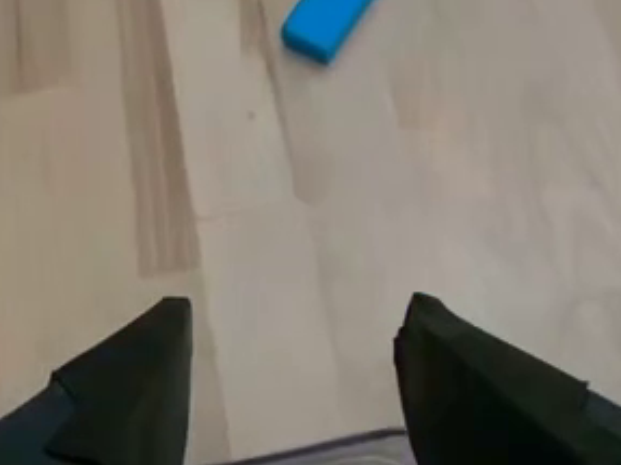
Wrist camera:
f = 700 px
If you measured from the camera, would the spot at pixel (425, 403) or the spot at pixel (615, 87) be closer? It looks like the spot at pixel (425, 403) is nearer.
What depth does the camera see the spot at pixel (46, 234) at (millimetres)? Roughly 303 millimeters.
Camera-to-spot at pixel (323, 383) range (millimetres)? About 282 millimeters.
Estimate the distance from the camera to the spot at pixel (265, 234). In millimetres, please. Approximately 298 millimeters.
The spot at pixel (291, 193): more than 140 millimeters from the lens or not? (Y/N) Y
